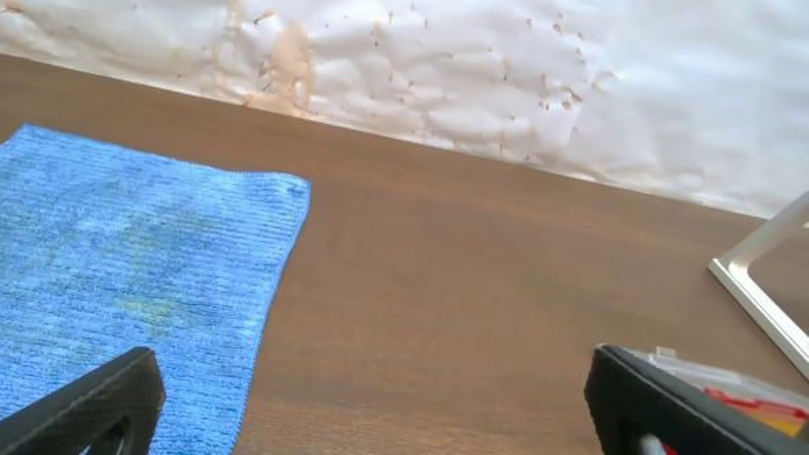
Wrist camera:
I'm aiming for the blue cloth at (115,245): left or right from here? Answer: left
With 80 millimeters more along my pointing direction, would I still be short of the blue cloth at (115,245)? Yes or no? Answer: yes
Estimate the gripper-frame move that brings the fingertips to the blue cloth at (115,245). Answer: left: 202 millimeters; down: 98 millimeters; forward: 203 millimeters
